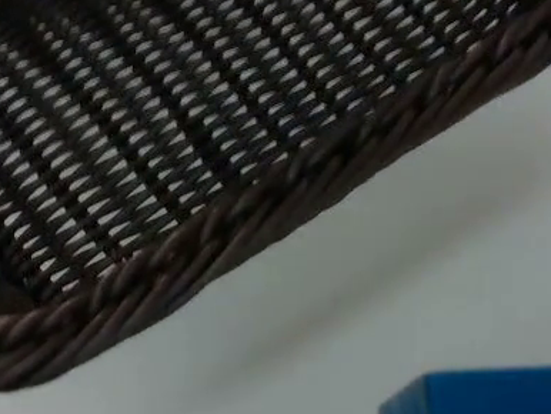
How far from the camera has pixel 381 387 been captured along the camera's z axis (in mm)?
464

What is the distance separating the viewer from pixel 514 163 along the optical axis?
558 mm

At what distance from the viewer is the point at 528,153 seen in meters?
0.564

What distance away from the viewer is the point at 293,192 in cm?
26.4

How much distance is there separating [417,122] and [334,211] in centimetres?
25.4

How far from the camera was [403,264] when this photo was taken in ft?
1.671

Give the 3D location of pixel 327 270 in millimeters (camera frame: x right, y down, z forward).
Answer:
(30, 37, 503)

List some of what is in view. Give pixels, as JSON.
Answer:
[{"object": "basket", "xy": [163, 93]}]

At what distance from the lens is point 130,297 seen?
25.6 cm

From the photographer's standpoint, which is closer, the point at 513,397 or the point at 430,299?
the point at 513,397

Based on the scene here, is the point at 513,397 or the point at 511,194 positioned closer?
the point at 513,397

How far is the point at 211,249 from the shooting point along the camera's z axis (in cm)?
25.7

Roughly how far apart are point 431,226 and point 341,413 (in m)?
0.135

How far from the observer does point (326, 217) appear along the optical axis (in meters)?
0.524

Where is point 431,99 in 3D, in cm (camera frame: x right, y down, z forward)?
(4.9, -3.3, 27.6)

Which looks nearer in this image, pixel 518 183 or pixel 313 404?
pixel 313 404

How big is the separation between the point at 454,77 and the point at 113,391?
26.2 cm

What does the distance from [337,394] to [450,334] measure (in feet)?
0.247
